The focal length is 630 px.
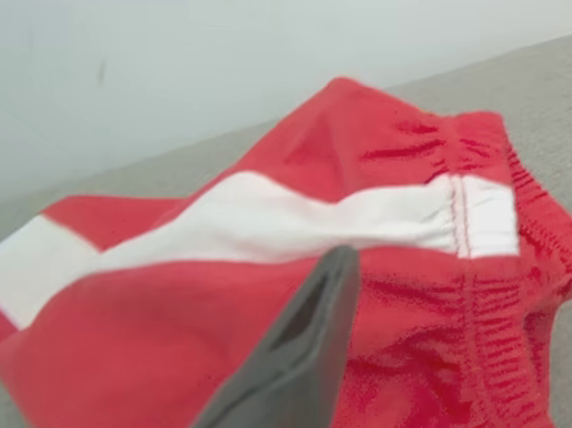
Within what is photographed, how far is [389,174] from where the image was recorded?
6.29 inches

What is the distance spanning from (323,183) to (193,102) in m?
0.40

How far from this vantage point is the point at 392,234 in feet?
0.49

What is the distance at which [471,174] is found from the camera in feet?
0.51

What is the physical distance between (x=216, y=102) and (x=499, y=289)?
0.45 meters

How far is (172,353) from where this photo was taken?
0.18m

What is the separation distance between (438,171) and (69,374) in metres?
0.12

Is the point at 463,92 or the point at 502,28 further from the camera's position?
the point at 502,28

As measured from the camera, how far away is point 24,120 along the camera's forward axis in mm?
521

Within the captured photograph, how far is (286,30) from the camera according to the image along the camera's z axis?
56.1 cm

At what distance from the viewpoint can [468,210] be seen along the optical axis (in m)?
0.15

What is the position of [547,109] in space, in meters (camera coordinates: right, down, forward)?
(0.162, -0.069, 0.370)

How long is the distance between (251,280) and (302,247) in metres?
0.01

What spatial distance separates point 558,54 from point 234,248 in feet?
1.22

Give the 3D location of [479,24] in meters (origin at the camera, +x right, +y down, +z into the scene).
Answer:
(0.198, -0.201, 0.632)

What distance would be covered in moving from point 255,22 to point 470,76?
20.2 cm

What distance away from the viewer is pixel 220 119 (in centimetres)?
57.7

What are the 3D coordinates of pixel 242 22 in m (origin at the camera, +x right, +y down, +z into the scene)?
(-0.031, -0.156, 0.544)

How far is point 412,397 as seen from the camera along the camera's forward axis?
5.80 inches
